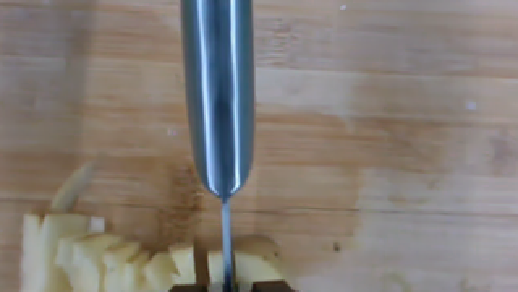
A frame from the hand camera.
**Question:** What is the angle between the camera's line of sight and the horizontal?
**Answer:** 84 degrees

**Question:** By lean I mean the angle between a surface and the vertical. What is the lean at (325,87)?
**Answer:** 89 degrees

